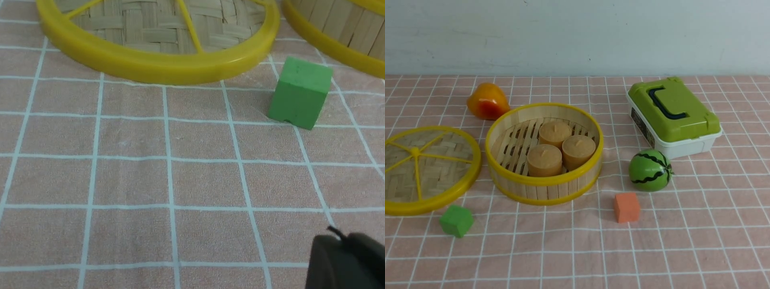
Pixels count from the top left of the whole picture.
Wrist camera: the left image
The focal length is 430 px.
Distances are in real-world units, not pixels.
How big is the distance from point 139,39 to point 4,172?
151 mm

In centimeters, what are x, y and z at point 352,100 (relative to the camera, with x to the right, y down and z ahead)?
(12.9, -3.5, 36.1)

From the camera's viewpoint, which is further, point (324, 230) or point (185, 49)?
point (185, 49)

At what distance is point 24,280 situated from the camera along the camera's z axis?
0.210 m

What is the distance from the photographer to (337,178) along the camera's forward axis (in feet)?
0.967

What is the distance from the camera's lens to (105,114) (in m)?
0.305

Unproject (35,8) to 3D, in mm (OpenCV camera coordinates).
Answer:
(-144, -124, 394)

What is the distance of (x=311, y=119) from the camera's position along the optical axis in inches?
12.62

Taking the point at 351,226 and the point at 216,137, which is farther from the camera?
the point at 216,137

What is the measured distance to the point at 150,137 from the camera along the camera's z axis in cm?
29.6

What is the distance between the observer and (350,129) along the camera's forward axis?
1.097 ft

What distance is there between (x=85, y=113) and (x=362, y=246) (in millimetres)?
233

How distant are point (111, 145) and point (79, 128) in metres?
0.027

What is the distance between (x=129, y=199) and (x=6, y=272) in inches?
3.04

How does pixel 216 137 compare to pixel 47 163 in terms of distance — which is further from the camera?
pixel 216 137

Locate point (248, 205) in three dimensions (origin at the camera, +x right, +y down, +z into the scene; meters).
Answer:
(0.035, 0.037, 0.266)

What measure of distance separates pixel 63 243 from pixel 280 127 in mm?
178

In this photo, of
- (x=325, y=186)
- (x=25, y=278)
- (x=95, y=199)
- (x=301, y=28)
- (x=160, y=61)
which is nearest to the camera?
(x=25, y=278)

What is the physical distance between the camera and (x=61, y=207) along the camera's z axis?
244 mm

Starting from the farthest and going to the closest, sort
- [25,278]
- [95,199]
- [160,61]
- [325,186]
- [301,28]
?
[301,28] > [160,61] > [325,186] > [95,199] > [25,278]

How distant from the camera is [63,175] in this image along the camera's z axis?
26.1 centimetres

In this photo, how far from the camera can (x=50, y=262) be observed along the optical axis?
218 mm

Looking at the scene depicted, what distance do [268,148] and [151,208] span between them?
0.326 feet
